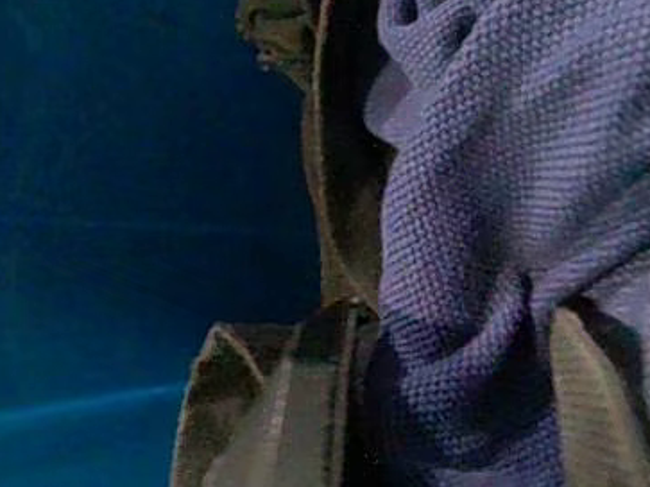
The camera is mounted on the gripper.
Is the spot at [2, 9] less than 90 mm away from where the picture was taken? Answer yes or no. No
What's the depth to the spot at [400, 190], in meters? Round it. The spot at [400, 190] sits about 0.10 m away.
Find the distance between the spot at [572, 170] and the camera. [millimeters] It's about 90 mm away.
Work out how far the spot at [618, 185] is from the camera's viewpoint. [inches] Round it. The camera is 3 in from the spot at [618, 185].
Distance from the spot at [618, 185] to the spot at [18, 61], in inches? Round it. roughly 5 in
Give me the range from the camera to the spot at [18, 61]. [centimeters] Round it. It's roughly 17 cm from the lens.
